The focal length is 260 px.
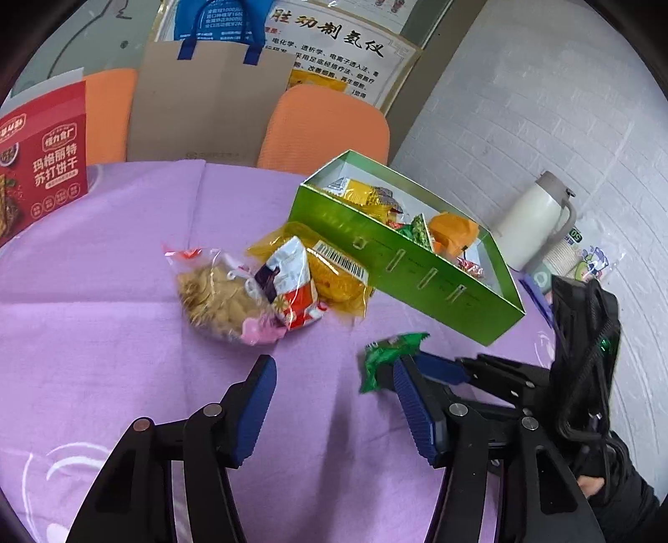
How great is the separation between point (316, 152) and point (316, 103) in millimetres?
135

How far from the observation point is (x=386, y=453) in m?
0.154

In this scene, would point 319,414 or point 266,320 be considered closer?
point 266,320

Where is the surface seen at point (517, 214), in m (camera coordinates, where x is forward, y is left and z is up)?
(0.474, -0.427, 0.185)

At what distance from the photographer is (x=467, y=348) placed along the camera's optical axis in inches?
10.35

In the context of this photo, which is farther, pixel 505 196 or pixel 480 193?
pixel 480 193

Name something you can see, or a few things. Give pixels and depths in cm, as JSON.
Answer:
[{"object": "white thermos jug", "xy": [535, 221], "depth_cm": 44.2}]

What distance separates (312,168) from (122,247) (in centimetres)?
53.3

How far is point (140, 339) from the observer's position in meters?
0.138

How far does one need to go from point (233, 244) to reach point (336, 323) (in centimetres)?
12.3

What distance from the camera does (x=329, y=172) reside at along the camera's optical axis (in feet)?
1.031

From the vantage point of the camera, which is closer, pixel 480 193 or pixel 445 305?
pixel 445 305

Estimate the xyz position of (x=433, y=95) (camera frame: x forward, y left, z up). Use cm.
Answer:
(78.1, -40.7, 82.7)

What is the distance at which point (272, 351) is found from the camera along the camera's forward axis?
177mm

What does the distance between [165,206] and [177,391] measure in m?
0.204

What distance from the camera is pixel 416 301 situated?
26.5cm

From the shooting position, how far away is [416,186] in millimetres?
374

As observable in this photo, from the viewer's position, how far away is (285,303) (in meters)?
0.170
